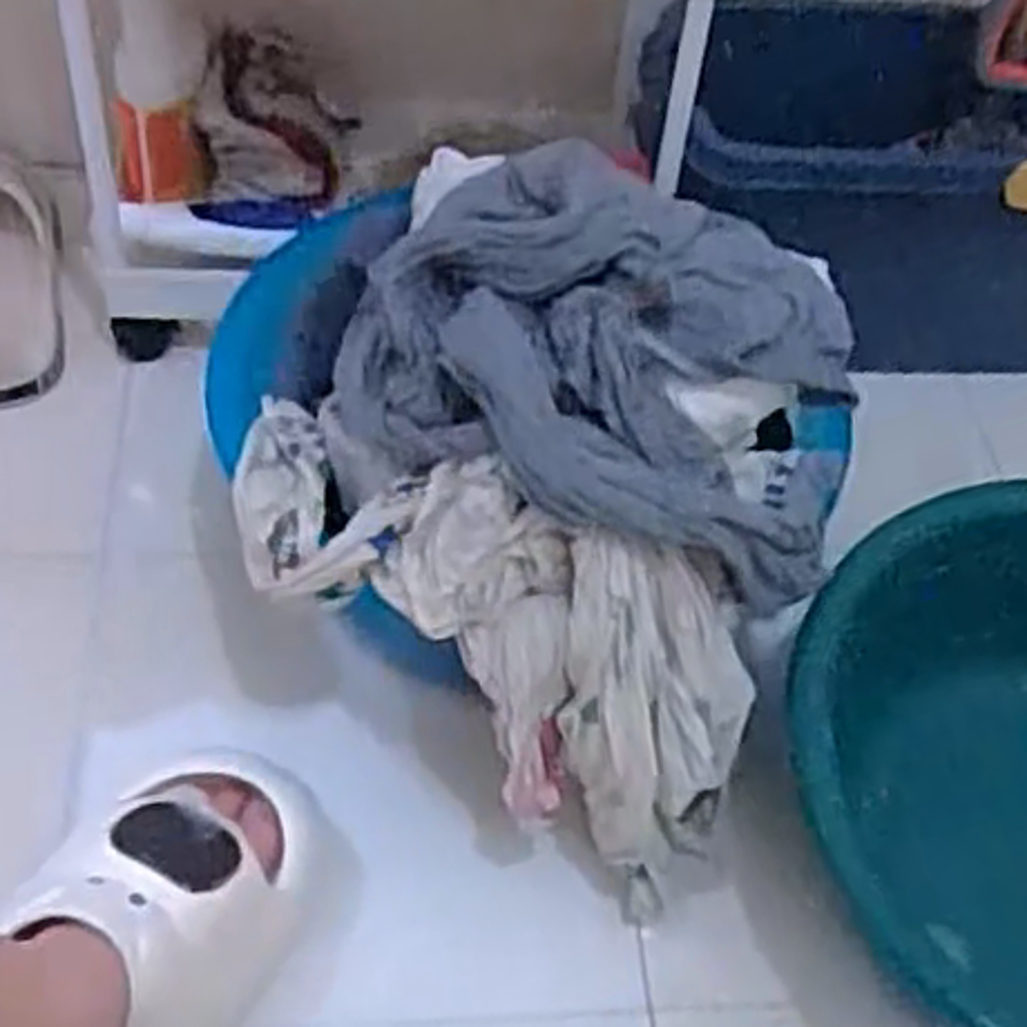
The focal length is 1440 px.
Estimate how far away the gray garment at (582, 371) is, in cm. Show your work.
Opposite edges: (340, 337), (841, 473)
Physical size ≈ 26.2 cm
Size in the image = sqrt((841 - 340)^2 + (473 - 337)^2) = 519 px
Distance = focal length * physical size / size in the image = 1440 * 26.2 / 519 = 72.7 cm
